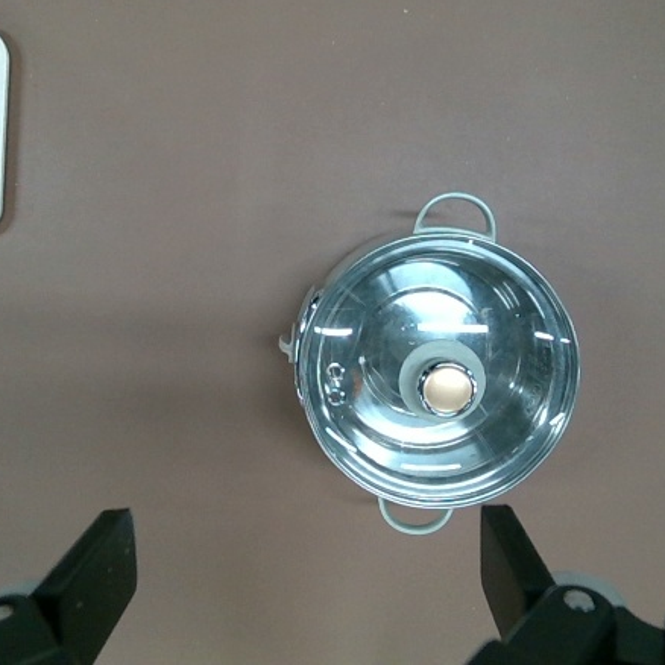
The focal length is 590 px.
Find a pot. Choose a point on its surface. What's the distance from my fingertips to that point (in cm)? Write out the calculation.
Where the fingertips would meet: at (308, 516), depth: about 16.4 cm
Pot: at (431, 349), depth: about 47.1 cm
Ahead = object depth - fingertip depth = 47.1 - 16.4 = 30.7 cm
Right of the fingertips: about 7.9 cm
Down from the fingertips: about -2.2 cm
Straight-line distance = sqrt(ahead^2 + right^2 + down^2) = sqrt(30.7^2 + 7.9^2 + (-2.2)^2) = 31.8 cm
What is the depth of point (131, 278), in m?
0.63
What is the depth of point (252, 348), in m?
0.64
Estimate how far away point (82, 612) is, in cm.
11.9
